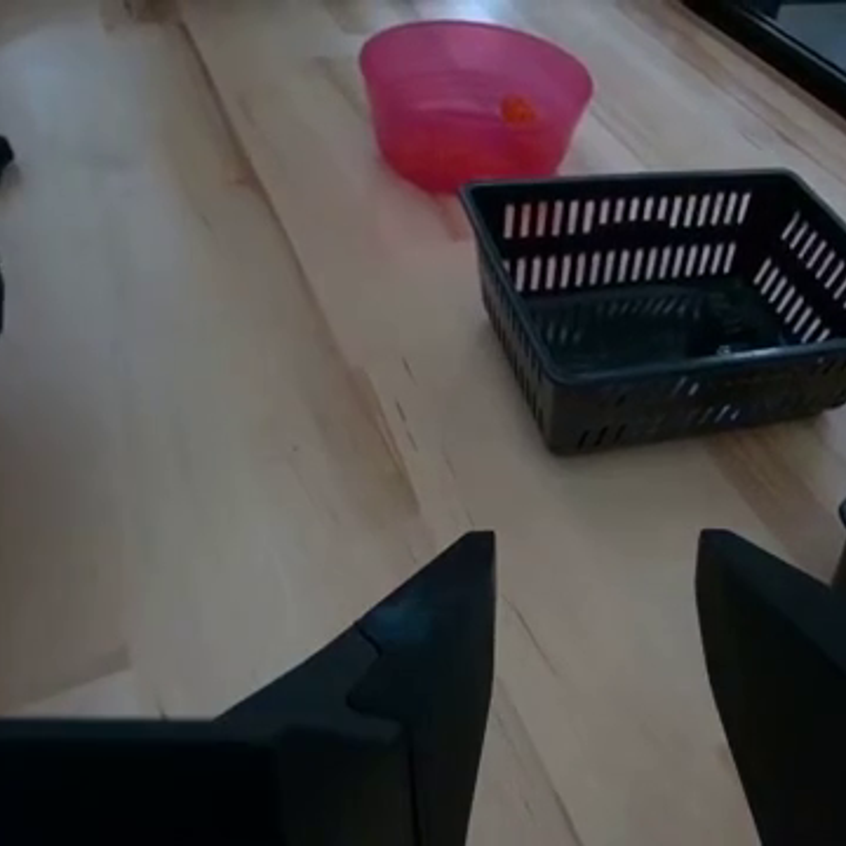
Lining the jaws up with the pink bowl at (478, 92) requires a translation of 4 centimeters left and 8 centimeters up.
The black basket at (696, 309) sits 25 centimeters from the gripper's fingertips.
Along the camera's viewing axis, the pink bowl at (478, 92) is 43 centimeters out.
